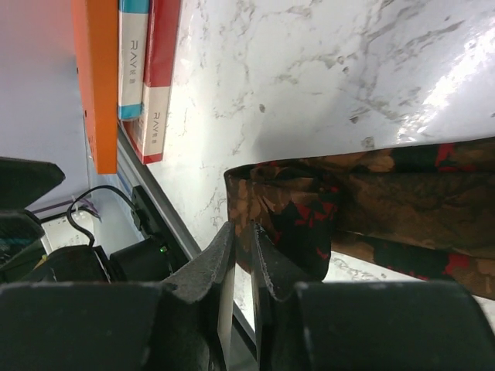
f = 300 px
**The gripper must shift which way to line up with the dark brown red-patterned fabric necktie at (410, 210), left or right?
(a) left
(b) right**
b

